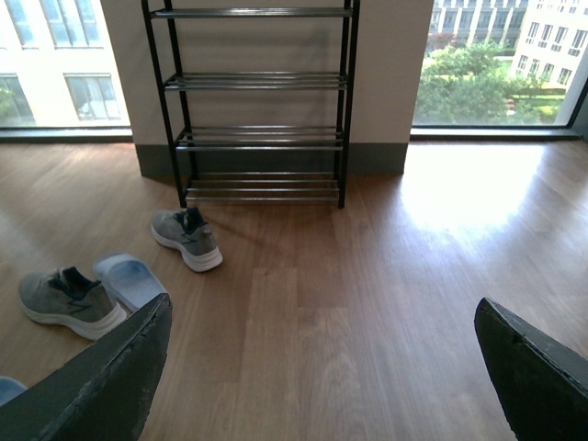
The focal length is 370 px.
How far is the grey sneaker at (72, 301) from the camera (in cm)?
70.4
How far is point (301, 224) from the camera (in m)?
1.031
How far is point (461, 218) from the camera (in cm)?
106.5
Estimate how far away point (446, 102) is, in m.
1.613
